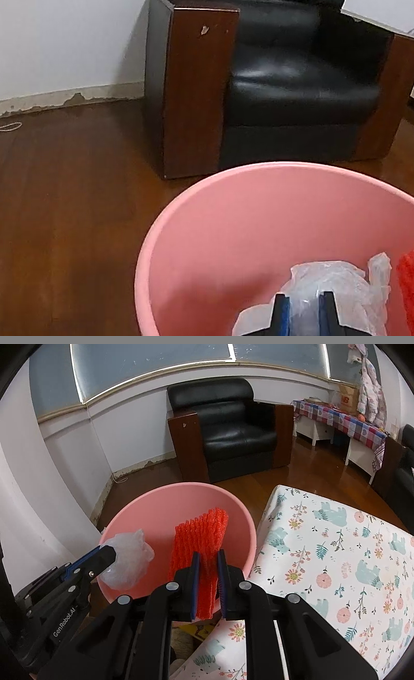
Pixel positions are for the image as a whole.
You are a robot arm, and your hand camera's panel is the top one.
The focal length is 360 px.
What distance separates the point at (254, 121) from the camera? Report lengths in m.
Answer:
1.064 m
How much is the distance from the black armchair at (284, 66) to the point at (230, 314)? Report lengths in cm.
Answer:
101.2 cm
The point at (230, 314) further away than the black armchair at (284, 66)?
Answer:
no
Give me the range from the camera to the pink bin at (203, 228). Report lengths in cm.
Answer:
23.9 cm
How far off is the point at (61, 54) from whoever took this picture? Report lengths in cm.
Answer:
152.6 cm
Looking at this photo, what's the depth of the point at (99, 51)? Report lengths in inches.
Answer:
61.9 in
